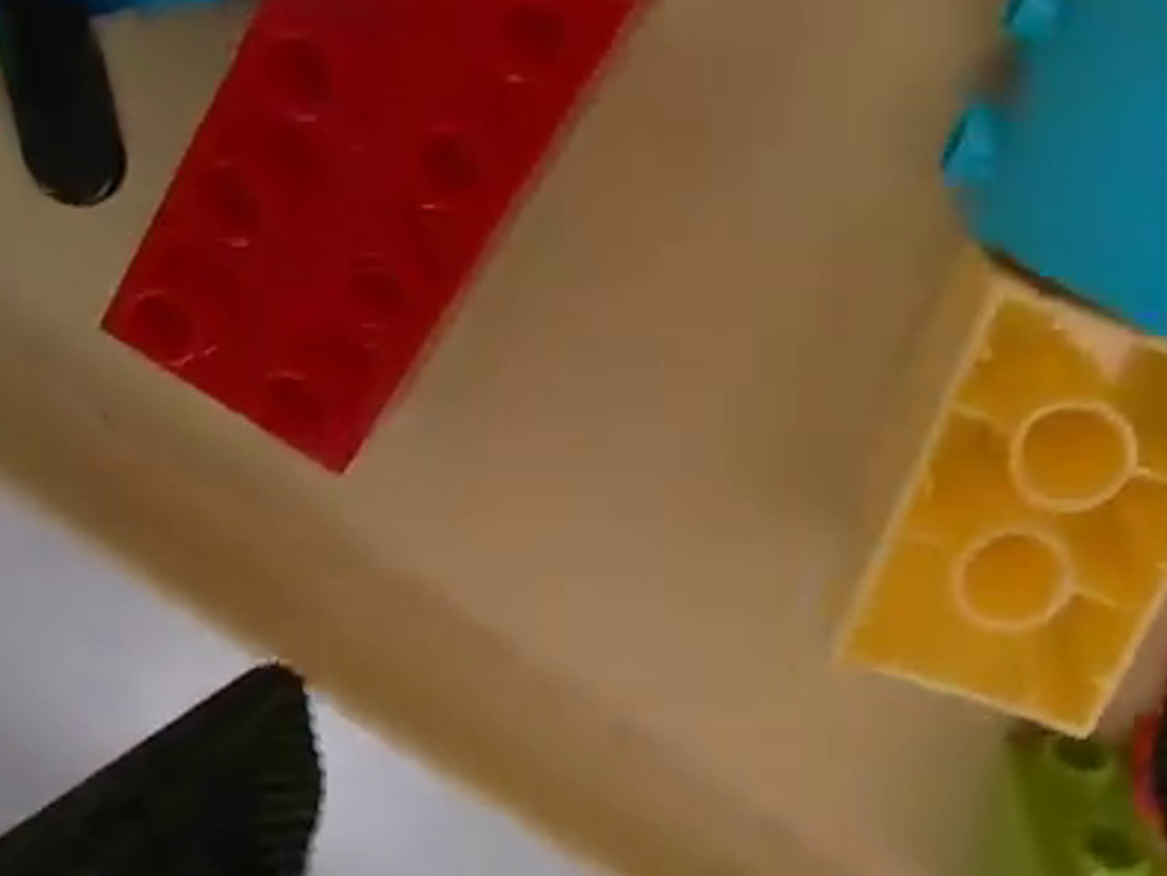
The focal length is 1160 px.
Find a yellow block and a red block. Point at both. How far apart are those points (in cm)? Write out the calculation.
Yellow block: at (1064, 491), depth ≈ 13.0 cm
Red block: at (375, 144), depth ≈ 12.3 cm
Gap across the image ≈ 8.4 cm
Depth gap = 13.0 - 12.3 = 0.7 cm
Distance = sqrt(gap across the image^2 + depth gap^2) = sqrt(8.4^2 + 0.7^2) = 8.4 cm
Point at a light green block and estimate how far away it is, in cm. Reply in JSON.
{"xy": [1082, 868], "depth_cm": 14.7}
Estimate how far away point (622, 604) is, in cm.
16.5
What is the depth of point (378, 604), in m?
0.167
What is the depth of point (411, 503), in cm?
16.2
